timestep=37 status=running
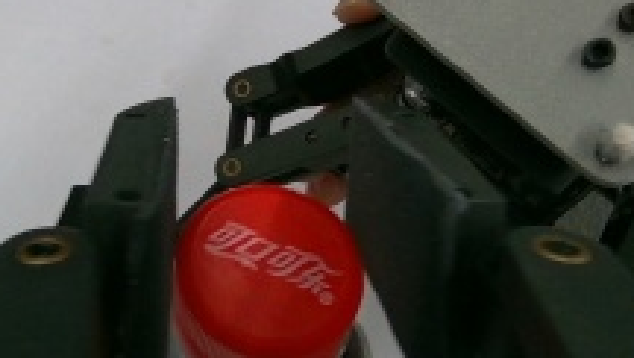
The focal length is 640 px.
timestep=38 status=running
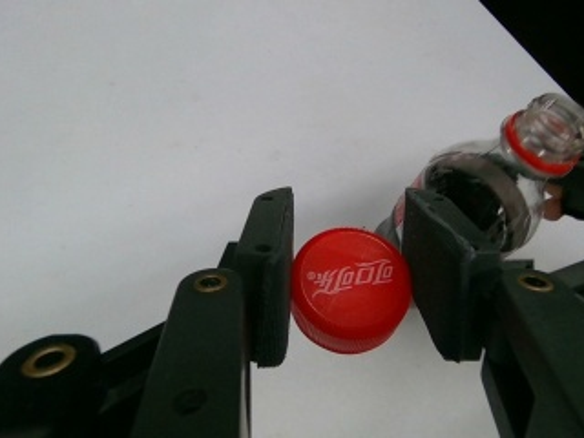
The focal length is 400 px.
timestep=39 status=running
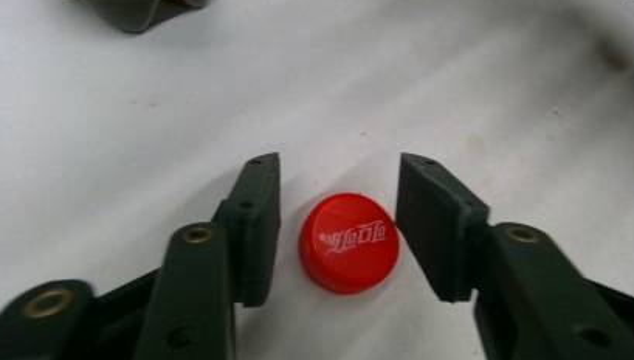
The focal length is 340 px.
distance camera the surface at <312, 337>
10.6 cm

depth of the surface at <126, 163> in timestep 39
10.7 cm

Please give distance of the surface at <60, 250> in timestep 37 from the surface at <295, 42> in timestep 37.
32.1 cm

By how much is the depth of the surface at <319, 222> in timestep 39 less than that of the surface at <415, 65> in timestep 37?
5.3 cm

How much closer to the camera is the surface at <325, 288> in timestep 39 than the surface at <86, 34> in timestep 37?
23.8 cm

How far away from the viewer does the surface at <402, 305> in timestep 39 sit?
11.6 cm

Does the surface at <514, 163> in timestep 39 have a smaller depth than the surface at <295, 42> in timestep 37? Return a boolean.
true

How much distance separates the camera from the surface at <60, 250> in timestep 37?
7.2 cm

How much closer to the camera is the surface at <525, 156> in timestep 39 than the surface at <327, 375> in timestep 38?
10.6 cm

